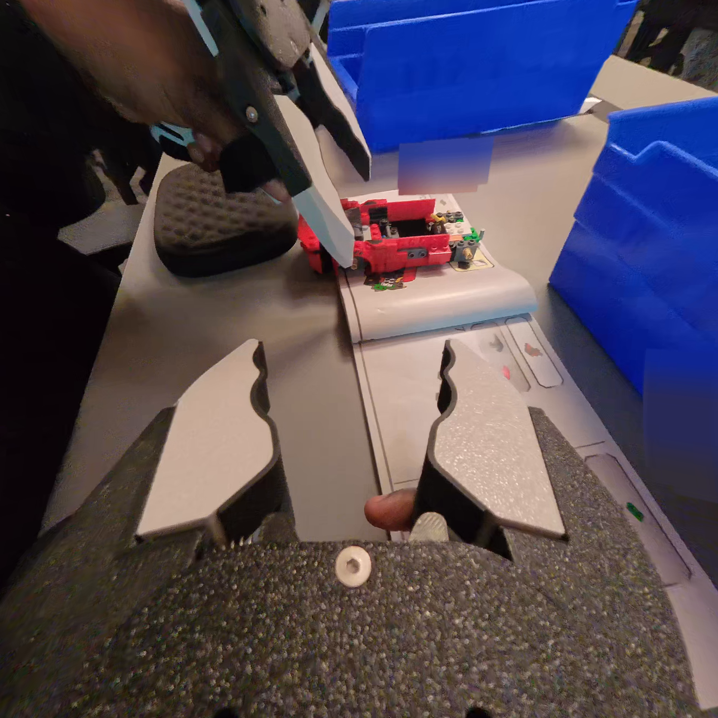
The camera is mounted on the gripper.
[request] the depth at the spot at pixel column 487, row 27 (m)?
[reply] Maybe 0.283m.
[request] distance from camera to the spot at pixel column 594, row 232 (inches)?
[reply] It's 7.0in away.
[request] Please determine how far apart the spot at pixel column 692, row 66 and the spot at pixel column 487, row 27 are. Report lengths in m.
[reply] Close to 2.644m.
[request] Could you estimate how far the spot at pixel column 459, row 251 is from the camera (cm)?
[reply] Maybe 23.8cm.
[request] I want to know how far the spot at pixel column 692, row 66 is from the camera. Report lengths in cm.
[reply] Roughly 170.9cm.
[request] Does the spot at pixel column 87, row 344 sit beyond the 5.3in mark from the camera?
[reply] Yes
